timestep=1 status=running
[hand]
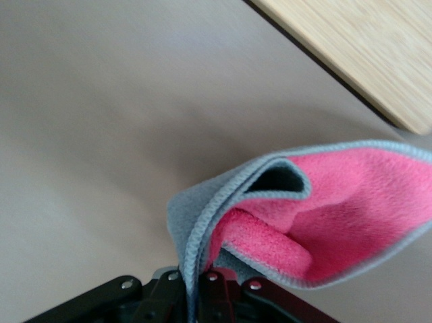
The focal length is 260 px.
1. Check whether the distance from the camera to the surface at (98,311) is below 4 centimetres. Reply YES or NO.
NO
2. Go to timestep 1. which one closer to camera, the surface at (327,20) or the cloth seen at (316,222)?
the surface at (327,20)
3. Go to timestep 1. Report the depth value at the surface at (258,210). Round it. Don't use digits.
seventeen centimetres
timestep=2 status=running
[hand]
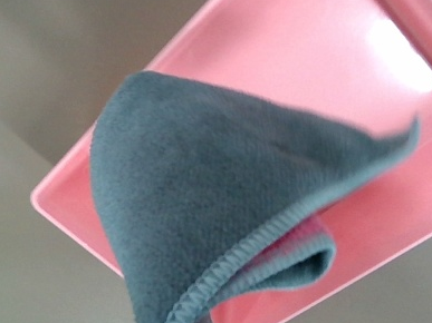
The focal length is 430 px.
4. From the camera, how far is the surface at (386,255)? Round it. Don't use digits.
thirty-five centimetres
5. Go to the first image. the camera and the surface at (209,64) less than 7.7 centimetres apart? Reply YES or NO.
NO
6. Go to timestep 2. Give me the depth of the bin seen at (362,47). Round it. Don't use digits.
thirty-eight centimetres
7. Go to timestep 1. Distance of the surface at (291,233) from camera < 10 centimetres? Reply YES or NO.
NO
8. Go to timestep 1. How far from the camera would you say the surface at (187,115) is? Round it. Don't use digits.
eighteen centimetres
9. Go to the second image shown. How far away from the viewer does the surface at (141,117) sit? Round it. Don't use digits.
seventeen centimetres
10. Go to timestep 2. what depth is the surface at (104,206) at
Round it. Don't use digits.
fifteen centimetres
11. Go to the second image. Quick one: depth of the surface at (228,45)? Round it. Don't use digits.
thirty-eight centimetres
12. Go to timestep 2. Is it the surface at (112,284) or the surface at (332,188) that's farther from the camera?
the surface at (112,284)
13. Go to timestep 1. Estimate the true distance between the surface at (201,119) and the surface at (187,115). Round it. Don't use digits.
one centimetre
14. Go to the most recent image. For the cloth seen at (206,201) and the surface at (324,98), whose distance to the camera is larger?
the surface at (324,98)
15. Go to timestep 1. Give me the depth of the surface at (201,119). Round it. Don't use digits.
eighteen centimetres
